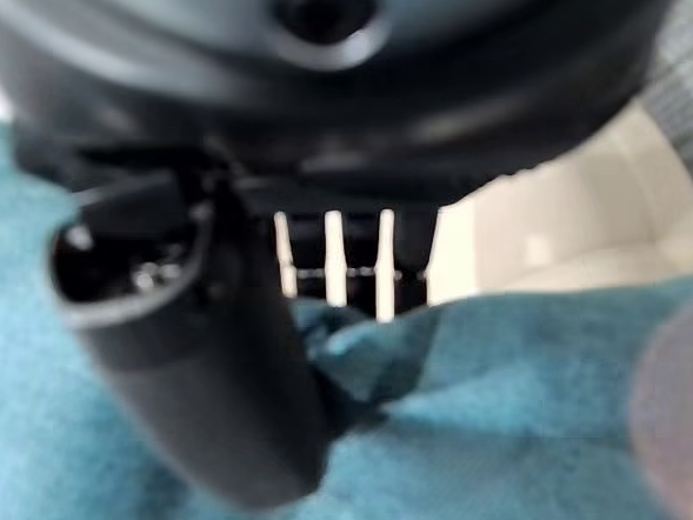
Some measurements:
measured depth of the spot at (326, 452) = 8 cm
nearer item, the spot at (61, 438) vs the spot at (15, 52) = the spot at (15, 52)
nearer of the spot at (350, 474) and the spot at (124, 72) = the spot at (124, 72)
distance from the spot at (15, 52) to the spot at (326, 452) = 9 cm
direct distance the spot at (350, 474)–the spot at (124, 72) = 10 cm
